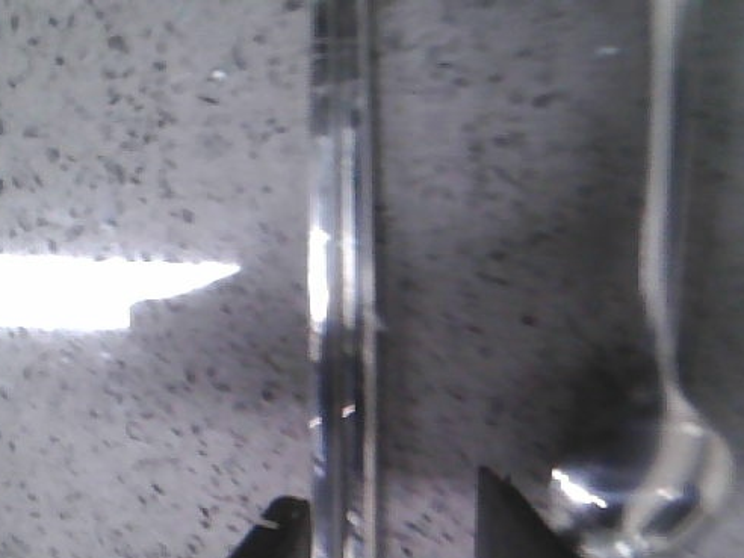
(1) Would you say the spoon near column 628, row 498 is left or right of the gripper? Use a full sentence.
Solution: Horizontally, the spoon near column 628, row 498 is offset from the gripper to the right.
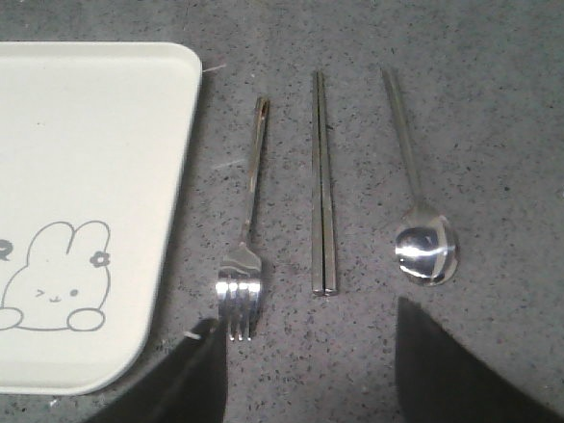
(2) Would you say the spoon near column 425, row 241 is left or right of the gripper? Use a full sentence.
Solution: Horizontally, the spoon near column 425, row 241 is offset from the gripper to the right.
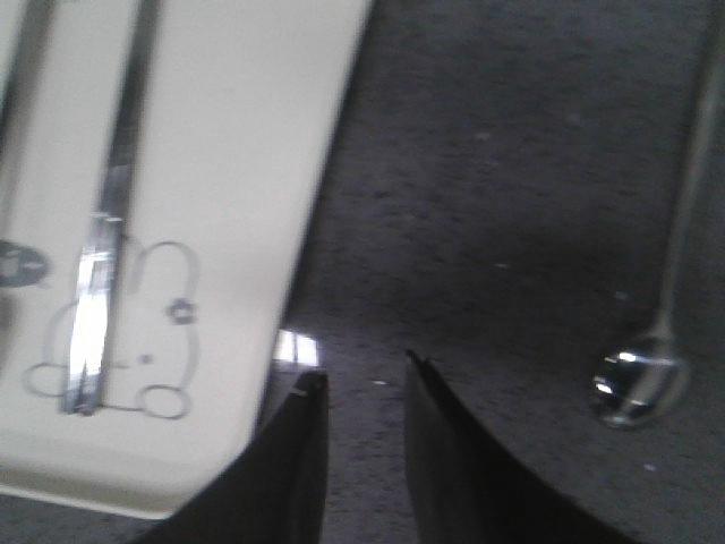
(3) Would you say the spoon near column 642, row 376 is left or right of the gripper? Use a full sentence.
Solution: Horizontally, the spoon near column 642, row 376 is offset from the gripper to the right.
